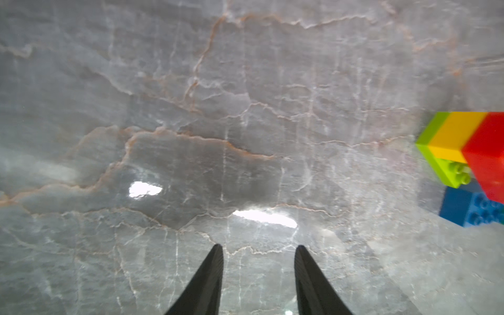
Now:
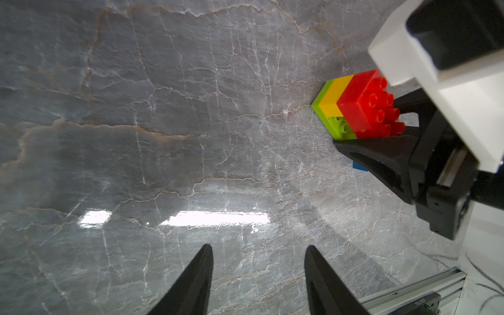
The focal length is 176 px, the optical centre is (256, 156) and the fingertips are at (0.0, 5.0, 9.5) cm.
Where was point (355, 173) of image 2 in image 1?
[440, 222]
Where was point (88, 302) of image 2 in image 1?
[152, 305]
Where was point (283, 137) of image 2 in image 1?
[367, 170]
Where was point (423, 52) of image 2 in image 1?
out of view
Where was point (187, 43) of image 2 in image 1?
[291, 57]
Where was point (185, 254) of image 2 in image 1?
[244, 277]
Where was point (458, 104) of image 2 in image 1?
out of view
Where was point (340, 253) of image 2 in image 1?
[401, 309]
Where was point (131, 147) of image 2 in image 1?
[217, 162]
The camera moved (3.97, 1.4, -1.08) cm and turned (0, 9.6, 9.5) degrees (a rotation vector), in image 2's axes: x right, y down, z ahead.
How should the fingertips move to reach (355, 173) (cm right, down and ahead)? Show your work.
Match in image 1: (440, 222)
Lens distortion: small
Corrected for the turn = (440, 222) rotated by (0, -9.6, -9.5) degrees = (394, 188)
Shift in x = 394 − 355 = 39 px
Pixels from centre = 394 − 256 = 138 px
Depth = (focal length × move right − pixels from centre × move ahead) / shift = (176 × 3.97 − 138 × (-1.08)) / 39 = (698.72 − (-149.04)) / 39 = 847.76 / 39 = 21.7 cm
Right of the camera = (x − centre x) × depth / focal length = (355 − 256) × 21.7 / 176 = 12.2 cm
Down from the camera = (y − centre y) × depth / focal length = (173 − 156) × 21.7 / 176 = 2.1 cm
From the fingertips = (right, down, depth) − fingertips = (12.2, 2.1, 21.7) − (0.0, 5.0, 9.5) = (12.2, -2.9, 12.2) cm
Between the fingers? no
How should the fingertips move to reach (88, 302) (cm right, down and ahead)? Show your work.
Match in image 1: (152, 305)
Lens distortion: small
Corrected for the turn = (152, 305) rotated by (0, -9.6, -9.5) degrees = (138, 341)
Shift in x = 138 − 88 = 50 px
Pixels from centre = 138 − 256 = -118 px
Depth = (focal length × move right − pixels from centre × move ahead) / shift = (176 × 3.97 − (-118) × (-1.08)) / 50 = (698.72 − 127.44) / 50 = 571.28 / 50 = 11.4 cm
Right of the camera ≈ -11.0 cm
Down from the camera ≈ 8.9 cm
From the fingertips = (right, down, depth) − fingertips = (-11.0, 8.9, 11.4) − (0.0, 5.0, 9.5) = (-11.0, 3.9, 1.9) cm
Between the fingers? no
